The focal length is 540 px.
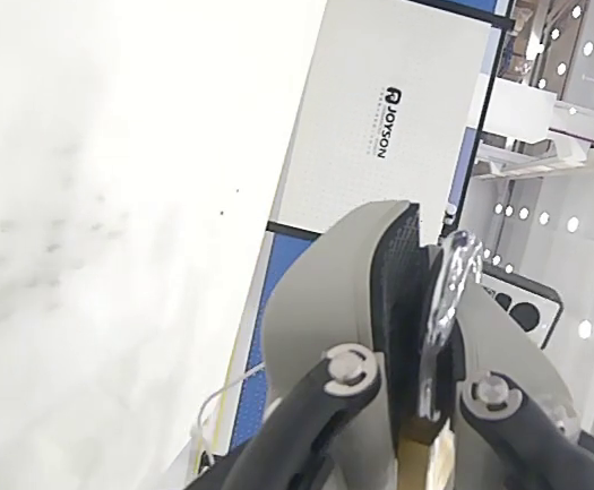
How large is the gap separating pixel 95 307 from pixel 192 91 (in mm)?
134

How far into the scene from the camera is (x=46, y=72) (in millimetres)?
216

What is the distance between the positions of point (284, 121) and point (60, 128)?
37.7 centimetres

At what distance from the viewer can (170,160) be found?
340mm

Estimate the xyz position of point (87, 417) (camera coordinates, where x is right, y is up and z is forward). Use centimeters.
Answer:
(-11.5, -9.6, 33.2)

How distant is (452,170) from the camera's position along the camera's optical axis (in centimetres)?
281.2

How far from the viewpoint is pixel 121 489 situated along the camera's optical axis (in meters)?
0.431

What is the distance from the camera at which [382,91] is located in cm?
286.9

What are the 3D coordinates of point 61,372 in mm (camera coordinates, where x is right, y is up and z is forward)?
(-111, -62, 290)

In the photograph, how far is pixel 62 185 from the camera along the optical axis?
0.245m

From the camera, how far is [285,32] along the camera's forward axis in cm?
49.1

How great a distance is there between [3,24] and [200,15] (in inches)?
5.85

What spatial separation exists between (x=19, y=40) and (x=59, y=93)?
2.9cm

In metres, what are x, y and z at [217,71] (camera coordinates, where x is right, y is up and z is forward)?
(-0.050, 0.111, 0.370)

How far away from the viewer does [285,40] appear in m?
0.497

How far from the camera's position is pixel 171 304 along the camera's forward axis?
41.3cm
